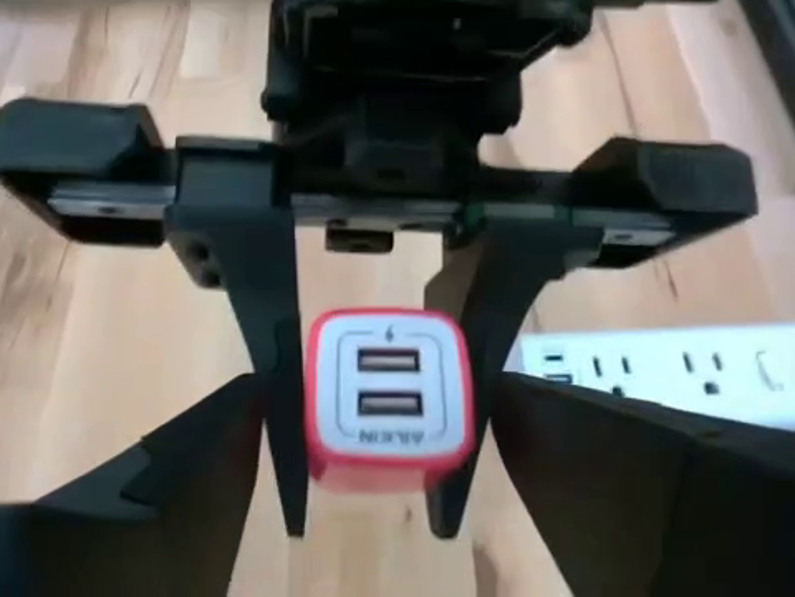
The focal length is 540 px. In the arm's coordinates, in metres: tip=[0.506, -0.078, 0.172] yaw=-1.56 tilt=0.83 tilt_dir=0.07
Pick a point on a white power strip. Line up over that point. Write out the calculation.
White power strip: pixel (686, 373)
Spot straight below the gripper: (374, 394)
Error right in the image ≈ 0.143 m
Error up in the image ≈ 0.046 m
Image right, in the arm's axes = (cos(yaw), sin(yaw)) = (cos(-1.56), sin(-1.56)) = (0.011, -1.000)
Image up, in the arm's axes = (-sin(yaw), cos(yaw)) = (1.000, 0.011)
Move = error right × image right + error up × image up = 0.143 × (0.011, -1.000) + 0.046 × (1.000, 0.011) = (0.048, -0.142) m
Goal = tip + move = (0.506, -0.078) + (0.048, -0.142) = (0.554, -0.220) m
Distance to move = √(0.048² + (-0.142)²) = 0.150 m
Already lined up (within 0.02 m)? 0.150 ≥ 0.02, so no
